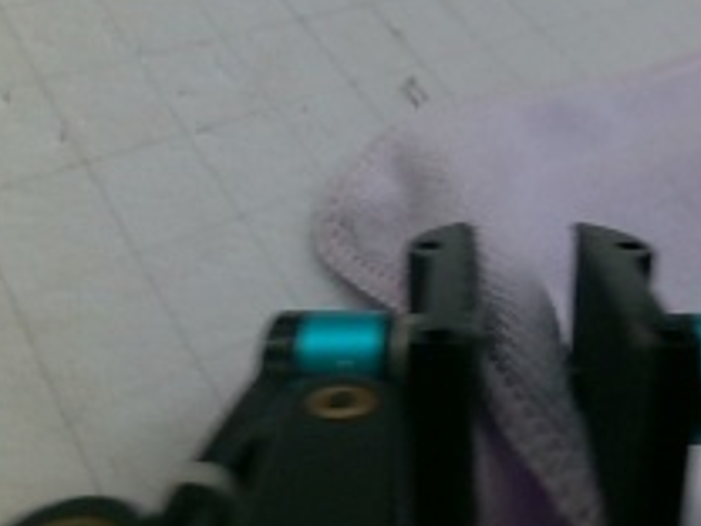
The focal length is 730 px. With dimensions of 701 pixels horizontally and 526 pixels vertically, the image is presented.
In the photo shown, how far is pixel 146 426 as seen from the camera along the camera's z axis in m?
0.116

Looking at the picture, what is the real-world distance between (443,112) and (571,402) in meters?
0.085

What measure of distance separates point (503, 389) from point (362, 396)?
1.13 inches

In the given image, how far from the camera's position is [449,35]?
0.600ft

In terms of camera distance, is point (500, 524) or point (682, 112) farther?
point (682, 112)

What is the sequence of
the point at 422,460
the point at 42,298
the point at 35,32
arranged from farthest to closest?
the point at 35,32
the point at 42,298
the point at 422,460

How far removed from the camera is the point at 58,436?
0.113m

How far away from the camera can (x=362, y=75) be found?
0.555ft

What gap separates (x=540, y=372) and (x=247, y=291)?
5.8 cm

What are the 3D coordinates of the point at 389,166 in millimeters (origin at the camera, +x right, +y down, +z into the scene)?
(8, -19, 142)

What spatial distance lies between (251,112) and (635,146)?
0.275 ft

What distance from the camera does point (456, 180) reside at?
122 millimetres

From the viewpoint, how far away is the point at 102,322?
12.5cm

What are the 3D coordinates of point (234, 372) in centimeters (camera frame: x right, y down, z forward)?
(-1.8, 1.8, 12.3)

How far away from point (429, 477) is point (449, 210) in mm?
50

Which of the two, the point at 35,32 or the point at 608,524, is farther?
the point at 35,32

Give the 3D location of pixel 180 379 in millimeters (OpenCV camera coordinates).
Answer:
(-26, 18, 121)

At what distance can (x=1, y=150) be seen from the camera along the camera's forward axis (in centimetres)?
14.2

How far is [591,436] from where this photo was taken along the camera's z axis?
87mm

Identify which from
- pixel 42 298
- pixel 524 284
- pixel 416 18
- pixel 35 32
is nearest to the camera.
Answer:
pixel 524 284

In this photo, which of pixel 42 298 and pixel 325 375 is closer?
pixel 325 375

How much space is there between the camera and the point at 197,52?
165mm

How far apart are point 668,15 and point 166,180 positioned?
154 millimetres
